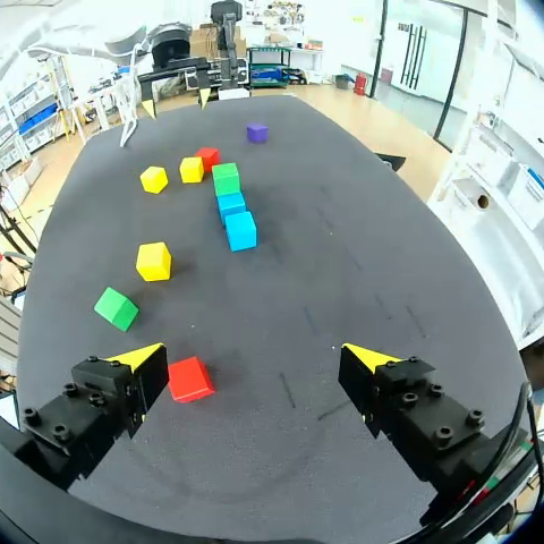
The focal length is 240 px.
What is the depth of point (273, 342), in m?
0.216
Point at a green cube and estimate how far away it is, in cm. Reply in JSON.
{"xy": [112, 306], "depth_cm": 19.8}
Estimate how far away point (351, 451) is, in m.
0.151
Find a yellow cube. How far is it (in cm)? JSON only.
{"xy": [153, 260], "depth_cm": 23.1}
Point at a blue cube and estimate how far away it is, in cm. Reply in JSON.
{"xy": [240, 227], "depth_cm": 25.8}
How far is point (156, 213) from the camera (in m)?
0.314
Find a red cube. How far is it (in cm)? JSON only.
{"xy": [190, 384], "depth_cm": 16.3}
